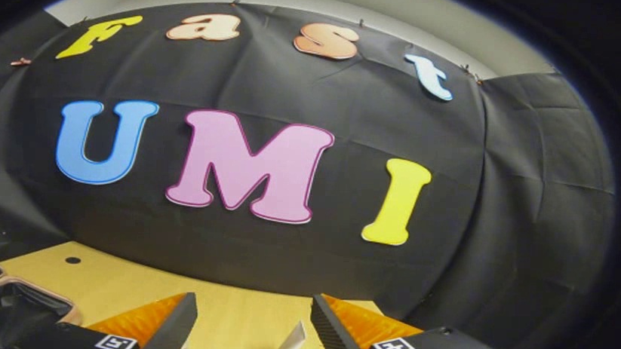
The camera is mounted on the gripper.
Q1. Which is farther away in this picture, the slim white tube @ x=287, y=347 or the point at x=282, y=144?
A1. The point at x=282, y=144

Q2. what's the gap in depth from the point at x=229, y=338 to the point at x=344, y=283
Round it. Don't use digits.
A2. Thirty centimetres

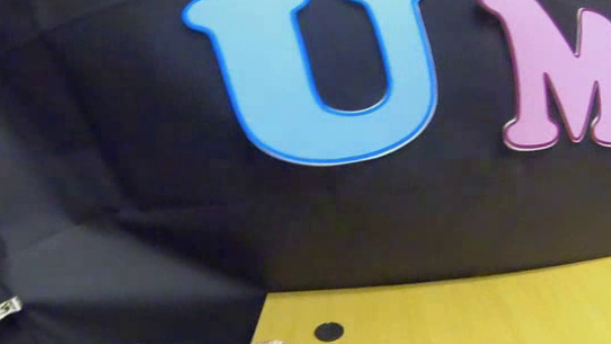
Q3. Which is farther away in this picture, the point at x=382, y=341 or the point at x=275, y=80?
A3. The point at x=382, y=341

